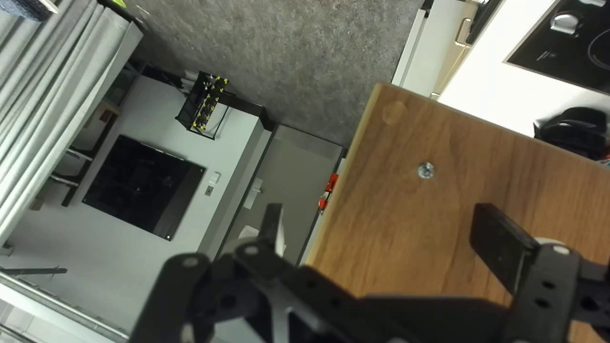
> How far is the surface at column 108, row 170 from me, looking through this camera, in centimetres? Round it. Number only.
323
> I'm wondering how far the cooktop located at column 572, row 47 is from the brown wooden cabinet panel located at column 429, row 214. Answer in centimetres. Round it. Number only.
83
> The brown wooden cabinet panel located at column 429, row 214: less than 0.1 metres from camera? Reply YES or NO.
NO.
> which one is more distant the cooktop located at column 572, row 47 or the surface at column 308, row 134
surface at column 308, row 134
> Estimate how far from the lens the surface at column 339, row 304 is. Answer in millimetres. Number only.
85
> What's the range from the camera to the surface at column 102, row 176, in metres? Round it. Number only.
3.22
